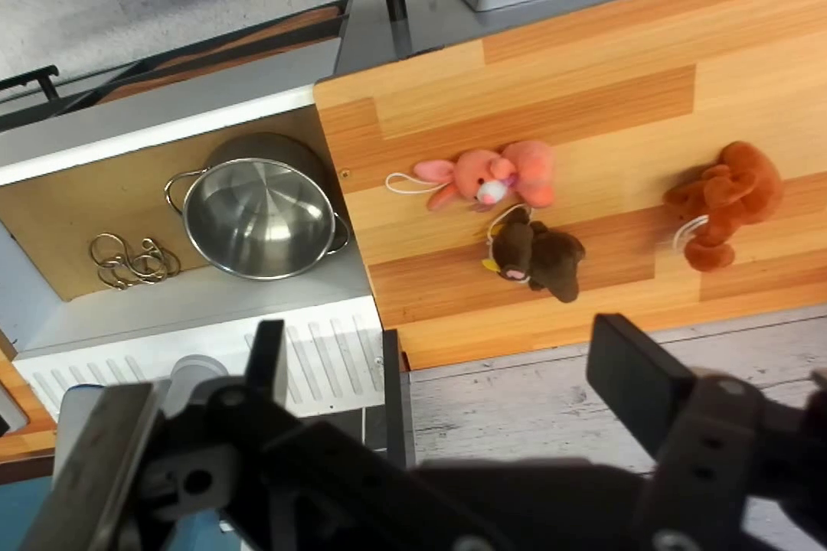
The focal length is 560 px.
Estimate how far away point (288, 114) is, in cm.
44.1
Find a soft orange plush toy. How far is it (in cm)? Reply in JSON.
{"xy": [735, 193], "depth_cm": 32.2}
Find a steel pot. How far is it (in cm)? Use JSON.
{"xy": [259, 215], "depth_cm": 47.4}
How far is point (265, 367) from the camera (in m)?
0.13
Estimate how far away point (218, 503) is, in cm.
11.4
